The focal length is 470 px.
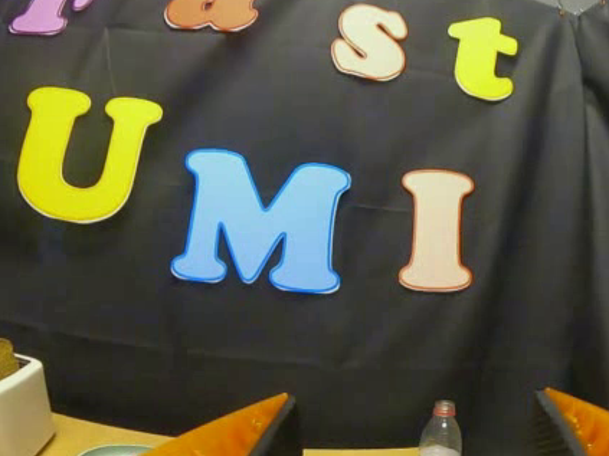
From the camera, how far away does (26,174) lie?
35.47 inches

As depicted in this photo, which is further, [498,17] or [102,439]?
[498,17]

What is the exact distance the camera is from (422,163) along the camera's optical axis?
3.374 feet

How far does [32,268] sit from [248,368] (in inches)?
21.24

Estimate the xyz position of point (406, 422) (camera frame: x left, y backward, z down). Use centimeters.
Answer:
(-20.4, -93.5, 49.8)

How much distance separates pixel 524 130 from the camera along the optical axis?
1.042m

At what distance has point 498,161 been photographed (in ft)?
3.390

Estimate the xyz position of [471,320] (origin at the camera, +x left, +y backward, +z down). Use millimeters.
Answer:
(-368, -974, 242)

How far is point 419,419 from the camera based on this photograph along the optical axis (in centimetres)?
93.4

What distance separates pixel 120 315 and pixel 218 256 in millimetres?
264

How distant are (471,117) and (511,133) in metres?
0.114

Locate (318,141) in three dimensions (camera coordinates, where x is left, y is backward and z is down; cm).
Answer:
(-2.8, -101.2, -21.6)

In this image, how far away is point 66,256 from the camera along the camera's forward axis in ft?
3.003

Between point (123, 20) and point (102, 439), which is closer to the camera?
point (102, 439)

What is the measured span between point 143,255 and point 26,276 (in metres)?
0.299

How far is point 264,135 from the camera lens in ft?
3.276

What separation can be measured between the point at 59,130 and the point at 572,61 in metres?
1.368

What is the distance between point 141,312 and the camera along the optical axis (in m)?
0.927

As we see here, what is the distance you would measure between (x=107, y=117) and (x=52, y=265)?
1.247 feet

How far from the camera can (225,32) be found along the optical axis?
1000 millimetres

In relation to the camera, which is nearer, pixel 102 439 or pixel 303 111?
pixel 102 439
